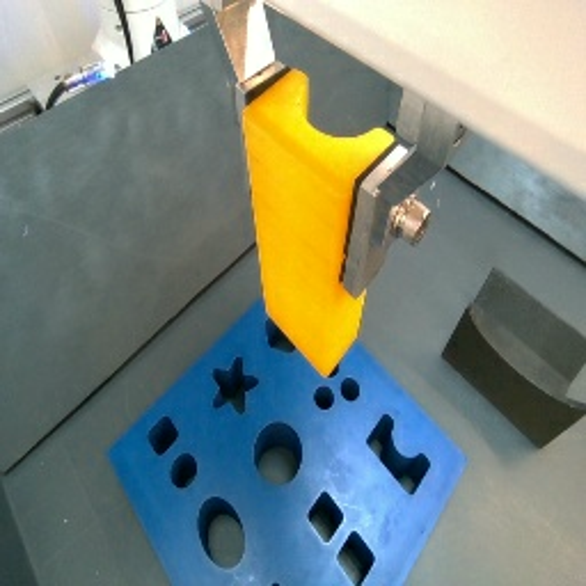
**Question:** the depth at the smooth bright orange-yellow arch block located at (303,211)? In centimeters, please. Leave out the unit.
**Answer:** 13

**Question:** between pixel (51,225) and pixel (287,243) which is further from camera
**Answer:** pixel (51,225)

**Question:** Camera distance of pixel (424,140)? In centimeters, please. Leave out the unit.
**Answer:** 10

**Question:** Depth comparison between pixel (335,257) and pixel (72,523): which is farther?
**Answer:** pixel (72,523)

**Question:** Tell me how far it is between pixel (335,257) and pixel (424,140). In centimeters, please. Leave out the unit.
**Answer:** 5

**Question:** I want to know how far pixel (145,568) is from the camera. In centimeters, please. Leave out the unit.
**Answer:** 32

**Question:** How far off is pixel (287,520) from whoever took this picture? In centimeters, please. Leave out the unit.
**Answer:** 29

